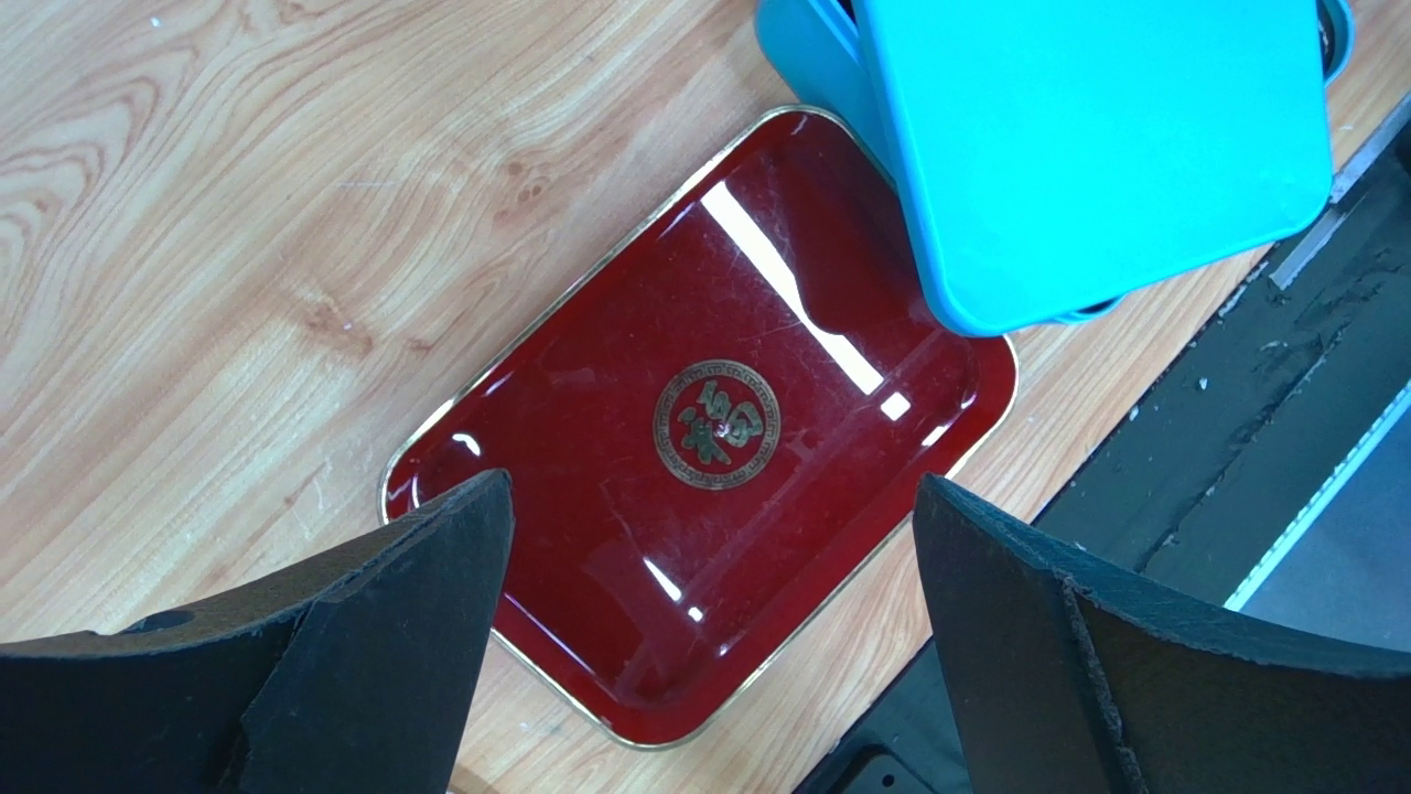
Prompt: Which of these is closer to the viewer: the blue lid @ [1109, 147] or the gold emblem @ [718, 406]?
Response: blue lid

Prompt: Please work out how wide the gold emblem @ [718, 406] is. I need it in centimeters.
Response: 5.4

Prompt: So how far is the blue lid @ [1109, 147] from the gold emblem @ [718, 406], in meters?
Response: 0.173

